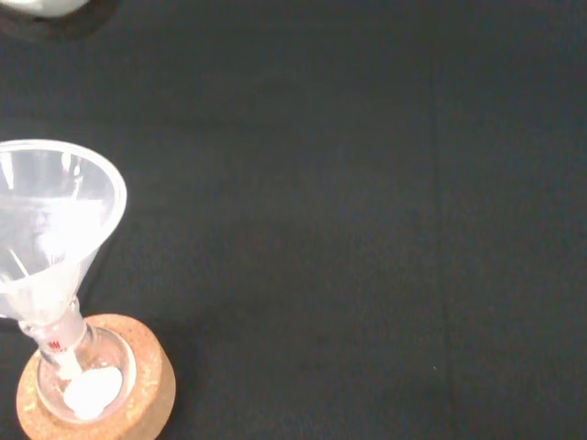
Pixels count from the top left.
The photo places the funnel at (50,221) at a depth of 24 cm.
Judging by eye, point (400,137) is 45 cm from the camera.
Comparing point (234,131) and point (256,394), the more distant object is point (234,131).
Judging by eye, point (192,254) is 39 cm from the camera.
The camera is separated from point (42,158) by 23 cm.
